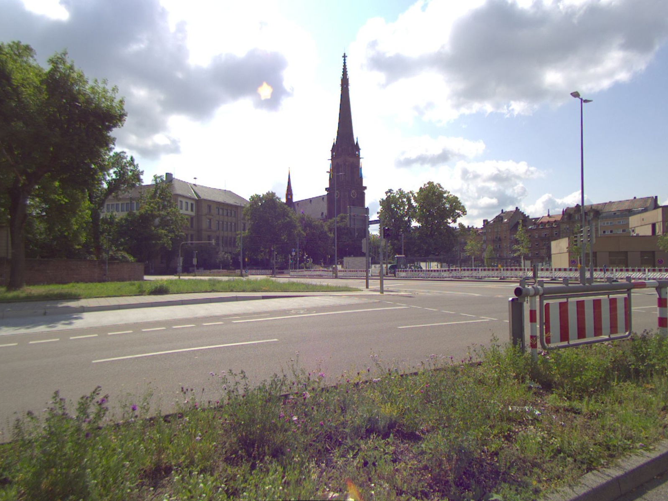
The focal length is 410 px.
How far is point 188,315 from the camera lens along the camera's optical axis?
1098 centimetres

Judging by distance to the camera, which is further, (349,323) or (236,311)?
(236,311)

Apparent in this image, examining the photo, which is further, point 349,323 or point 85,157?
point 85,157

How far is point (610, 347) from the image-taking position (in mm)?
6737

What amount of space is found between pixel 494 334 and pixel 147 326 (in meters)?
7.42

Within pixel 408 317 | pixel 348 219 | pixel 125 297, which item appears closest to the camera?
pixel 408 317

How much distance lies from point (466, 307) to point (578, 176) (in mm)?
22186

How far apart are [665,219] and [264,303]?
45312 mm

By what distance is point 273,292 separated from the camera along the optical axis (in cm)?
1609

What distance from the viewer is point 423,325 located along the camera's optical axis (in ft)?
29.4

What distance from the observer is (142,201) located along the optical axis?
5686 centimetres

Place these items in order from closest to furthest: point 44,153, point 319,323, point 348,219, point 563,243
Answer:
point 319,323 < point 44,153 < point 348,219 < point 563,243

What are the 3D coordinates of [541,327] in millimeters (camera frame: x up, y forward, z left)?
(-909, 5199, -2541)

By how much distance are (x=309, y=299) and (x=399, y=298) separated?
3153 mm

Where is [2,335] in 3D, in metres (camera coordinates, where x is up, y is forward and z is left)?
(-1.75, 8.43, 7.12)

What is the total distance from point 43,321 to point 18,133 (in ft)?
31.2

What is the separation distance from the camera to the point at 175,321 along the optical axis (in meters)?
9.70

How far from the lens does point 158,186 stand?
62.8m

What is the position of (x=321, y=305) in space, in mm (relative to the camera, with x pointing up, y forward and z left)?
(-1627, 12557, 410)

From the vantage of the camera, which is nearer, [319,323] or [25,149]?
[319,323]

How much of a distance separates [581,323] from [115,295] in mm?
14429

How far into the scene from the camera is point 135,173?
186 ft

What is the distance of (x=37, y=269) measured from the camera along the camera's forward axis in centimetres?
3451
